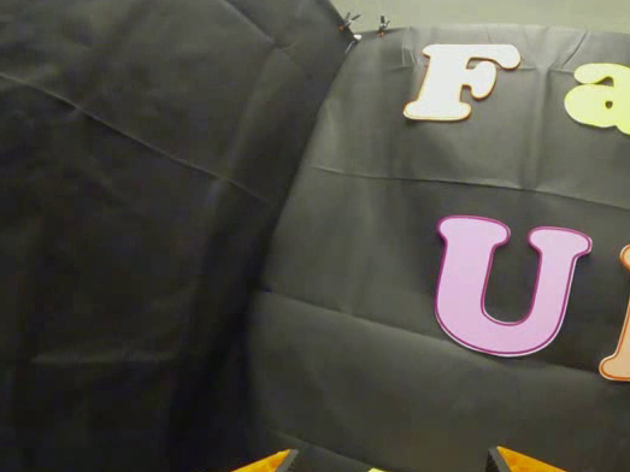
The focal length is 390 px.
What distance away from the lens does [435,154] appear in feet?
2.75

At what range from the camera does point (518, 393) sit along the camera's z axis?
1.850ft

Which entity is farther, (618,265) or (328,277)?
(328,277)

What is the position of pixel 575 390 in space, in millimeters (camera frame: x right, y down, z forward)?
(458, 317, 515)

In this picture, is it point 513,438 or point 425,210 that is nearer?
point 513,438

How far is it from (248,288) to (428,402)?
480 millimetres

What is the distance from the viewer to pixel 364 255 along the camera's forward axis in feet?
2.73

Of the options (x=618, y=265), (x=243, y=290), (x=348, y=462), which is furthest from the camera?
(x=243, y=290)

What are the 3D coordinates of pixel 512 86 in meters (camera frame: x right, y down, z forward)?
(0.467, -0.445, 0.797)

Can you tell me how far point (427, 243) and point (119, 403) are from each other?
0.68 metres

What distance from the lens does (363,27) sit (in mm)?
1230

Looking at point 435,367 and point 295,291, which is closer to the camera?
point 435,367

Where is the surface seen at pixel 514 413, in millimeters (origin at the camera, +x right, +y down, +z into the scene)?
(353, 371, 555)

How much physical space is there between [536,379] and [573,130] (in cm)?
61.5

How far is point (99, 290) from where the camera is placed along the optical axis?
0.51 metres

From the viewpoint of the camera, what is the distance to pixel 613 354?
49.5 centimetres

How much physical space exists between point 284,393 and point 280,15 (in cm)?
103.0

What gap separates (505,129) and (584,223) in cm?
31.4

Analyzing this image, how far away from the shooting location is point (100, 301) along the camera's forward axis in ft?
1.67

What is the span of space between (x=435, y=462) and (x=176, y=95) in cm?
91.5

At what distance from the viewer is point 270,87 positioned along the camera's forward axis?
0.85 meters

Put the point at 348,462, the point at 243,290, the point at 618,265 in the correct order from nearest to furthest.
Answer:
the point at 618,265
the point at 348,462
the point at 243,290

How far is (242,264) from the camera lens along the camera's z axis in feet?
2.73
